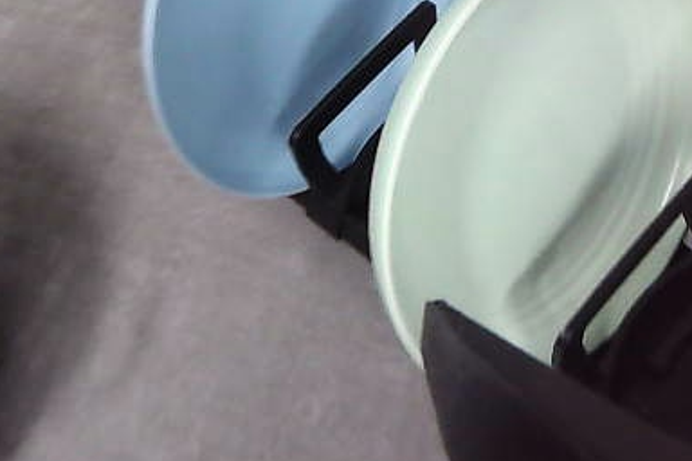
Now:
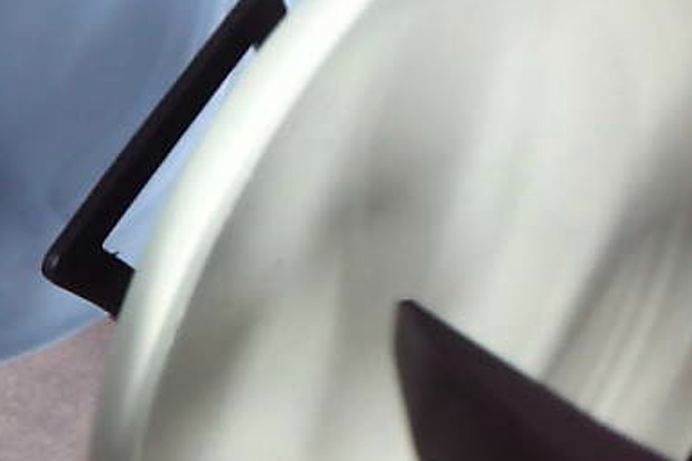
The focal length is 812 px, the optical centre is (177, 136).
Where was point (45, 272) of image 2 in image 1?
[291, 141]
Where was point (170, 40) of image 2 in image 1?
[364, 27]
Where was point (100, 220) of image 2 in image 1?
[323, 112]
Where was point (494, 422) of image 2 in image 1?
on the gripper
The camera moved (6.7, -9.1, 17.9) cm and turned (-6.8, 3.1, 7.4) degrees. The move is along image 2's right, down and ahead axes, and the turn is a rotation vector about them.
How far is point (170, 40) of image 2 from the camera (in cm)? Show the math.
In image 1: (364, 27)
Lens distortion: small
Without the rotation = (364, 27) rotated by (6.8, -3.1, -7.4) degrees = (300, -92)
Parallax in y = -92 - 40 = -132 px
Pixels from centre = -92 - 136 = -228 px
Depth = (focal length · move down - pixels from centre · move ahead) / parallax = (812 · (-9.1) - (-228) · 17.9) / (-132) = (-7389.2 - (-4081.2)) / (-132) = -3308 / (-132) = 25.1 cm
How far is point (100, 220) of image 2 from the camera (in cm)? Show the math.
In image 1: (323, 112)
Lens distortion: small
Without the rotation = (323, 112) rotated by (6.8, -3.1, -7.4) degrees = (269, 0)
Parallax in y = 0 - 220 = -220 px
Pixels from centre = 0 - 136 = -136 px
Depth = (focal length · move down - pixels from centre · move ahead) / parallax = (812 · (-9.1) - (-136) · 17.9) / (-220) = (-7389.2 - (-2434.4)) / (-220) = -4954.8 / (-220) = 22.5 cm
